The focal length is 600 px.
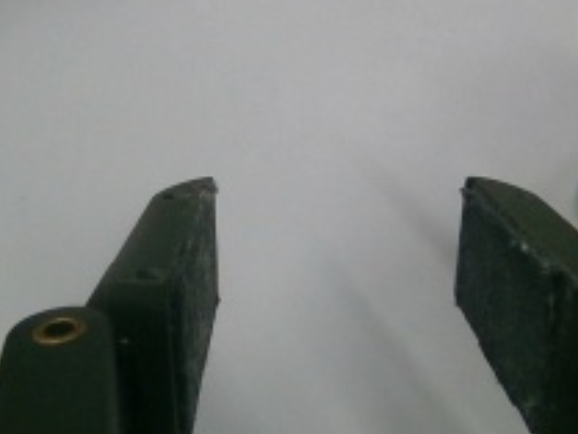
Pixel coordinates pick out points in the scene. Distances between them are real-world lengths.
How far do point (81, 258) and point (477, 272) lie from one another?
0.459 feet

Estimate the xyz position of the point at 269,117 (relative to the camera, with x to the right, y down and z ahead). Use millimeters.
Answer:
(-7, -34, 204)

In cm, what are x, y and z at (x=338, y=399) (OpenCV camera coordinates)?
(1.3, 4.7, 15.6)

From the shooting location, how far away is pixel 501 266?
8.7 centimetres

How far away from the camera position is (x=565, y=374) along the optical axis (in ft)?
0.245

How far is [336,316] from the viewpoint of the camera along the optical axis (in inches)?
6.56

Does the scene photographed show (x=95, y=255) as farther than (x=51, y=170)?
No

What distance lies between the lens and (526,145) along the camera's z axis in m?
0.175

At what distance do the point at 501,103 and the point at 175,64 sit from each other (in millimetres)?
119

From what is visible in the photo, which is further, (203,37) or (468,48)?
(203,37)

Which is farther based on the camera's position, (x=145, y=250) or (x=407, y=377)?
(x=407, y=377)

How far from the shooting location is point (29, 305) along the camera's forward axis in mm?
194

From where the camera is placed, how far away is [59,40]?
0.250 metres

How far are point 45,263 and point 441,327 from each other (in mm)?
128

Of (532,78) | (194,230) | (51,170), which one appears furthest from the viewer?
(51,170)

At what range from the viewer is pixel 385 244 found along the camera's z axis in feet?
0.565

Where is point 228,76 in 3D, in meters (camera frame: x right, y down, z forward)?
(-0.022, -0.051, 0.217)

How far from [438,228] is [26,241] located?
13.7 centimetres

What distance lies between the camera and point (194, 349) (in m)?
0.081

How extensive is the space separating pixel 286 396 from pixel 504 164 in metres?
0.090

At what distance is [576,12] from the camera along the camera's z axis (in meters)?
0.192

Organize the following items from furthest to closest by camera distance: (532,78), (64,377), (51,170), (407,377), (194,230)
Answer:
1. (51,170)
2. (532,78)
3. (407,377)
4. (194,230)
5. (64,377)

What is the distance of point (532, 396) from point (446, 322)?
7.9 cm
